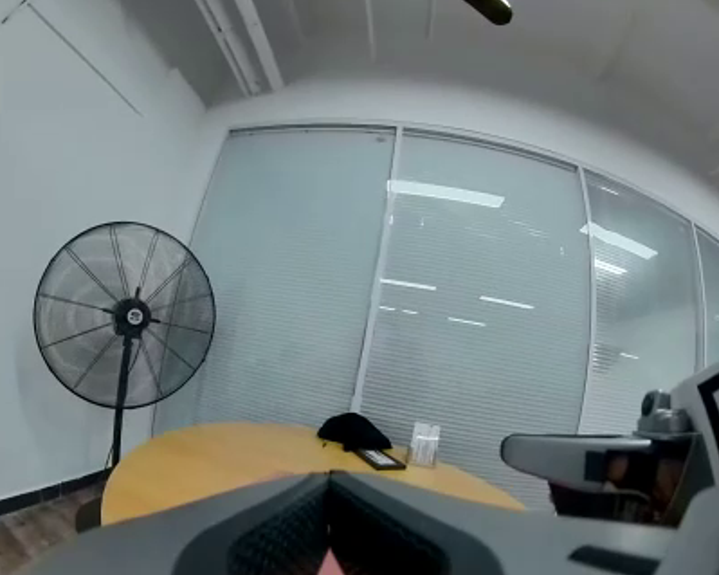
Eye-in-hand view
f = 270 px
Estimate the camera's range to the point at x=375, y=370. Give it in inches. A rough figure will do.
44 in.
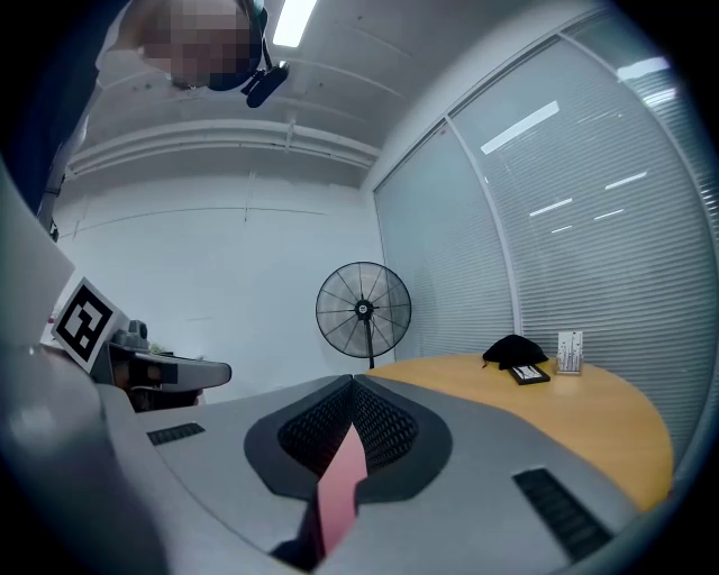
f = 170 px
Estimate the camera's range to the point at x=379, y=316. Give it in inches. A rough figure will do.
52 in.
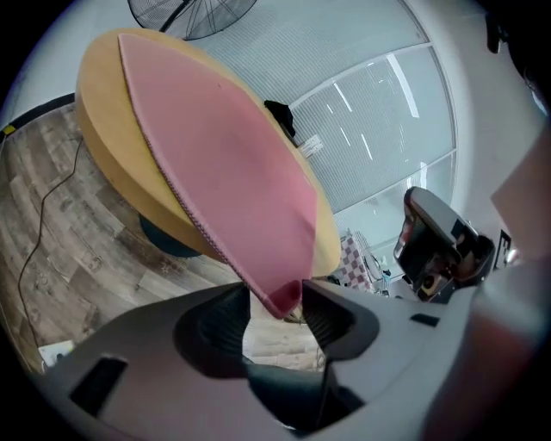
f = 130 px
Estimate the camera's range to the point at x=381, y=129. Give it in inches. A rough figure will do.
28 in.
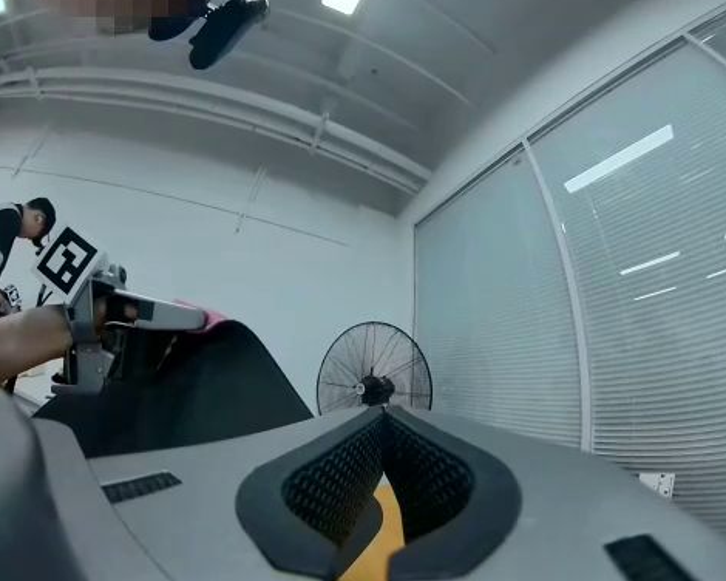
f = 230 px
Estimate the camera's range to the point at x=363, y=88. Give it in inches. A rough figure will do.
69 in.
